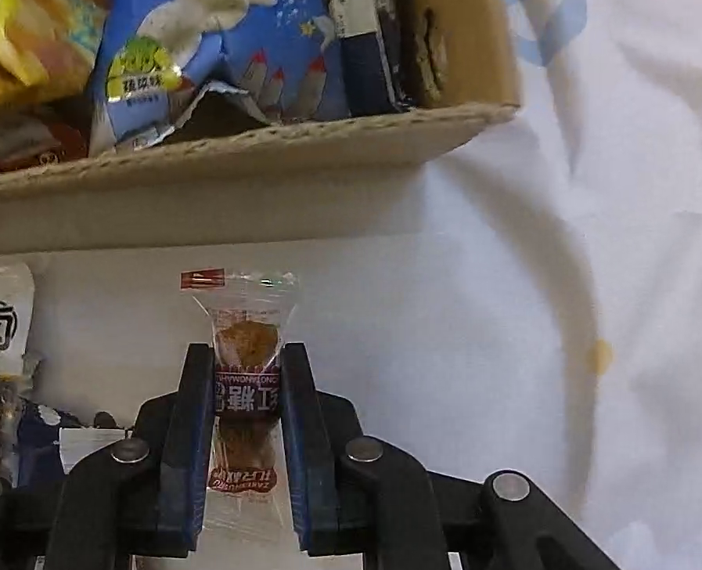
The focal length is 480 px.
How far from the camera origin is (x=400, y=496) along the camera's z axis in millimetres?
70

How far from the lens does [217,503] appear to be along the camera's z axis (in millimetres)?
145

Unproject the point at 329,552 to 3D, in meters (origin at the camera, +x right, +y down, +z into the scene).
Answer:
(-0.001, 0.043, 0.070)

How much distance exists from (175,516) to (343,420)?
0.125 ft

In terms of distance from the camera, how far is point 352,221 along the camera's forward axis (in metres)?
0.155

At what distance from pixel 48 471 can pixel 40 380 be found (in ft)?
0.122

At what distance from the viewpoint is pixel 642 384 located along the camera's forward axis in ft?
0.456

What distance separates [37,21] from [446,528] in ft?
0.426

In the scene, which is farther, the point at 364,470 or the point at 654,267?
the point at 654,267

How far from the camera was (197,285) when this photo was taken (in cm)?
12.5

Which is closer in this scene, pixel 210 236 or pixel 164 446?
pixel 164 446

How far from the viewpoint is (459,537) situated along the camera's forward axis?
7.2 centimetres

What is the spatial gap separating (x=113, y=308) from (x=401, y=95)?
0.393 ft

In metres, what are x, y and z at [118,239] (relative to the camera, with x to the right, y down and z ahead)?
(-0.082, -0.015, 0.157)

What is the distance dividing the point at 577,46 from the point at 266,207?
13.3cm

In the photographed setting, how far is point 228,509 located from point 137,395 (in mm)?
50

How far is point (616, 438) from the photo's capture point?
13.9cm

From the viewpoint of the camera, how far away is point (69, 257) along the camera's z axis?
0.515 ft

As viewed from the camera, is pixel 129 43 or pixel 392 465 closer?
pixel 392 465

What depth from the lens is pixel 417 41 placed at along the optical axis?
120mm

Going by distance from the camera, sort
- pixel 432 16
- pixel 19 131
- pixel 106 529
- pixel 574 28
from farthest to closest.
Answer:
pixel 574 28, pixel 19 131, pixel 432 16, pixel 106 529

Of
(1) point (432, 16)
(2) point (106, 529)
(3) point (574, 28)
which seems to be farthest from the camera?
(3) point (574, 28)

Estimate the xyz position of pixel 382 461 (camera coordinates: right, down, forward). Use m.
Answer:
(0.006, 0.030, 0.079)
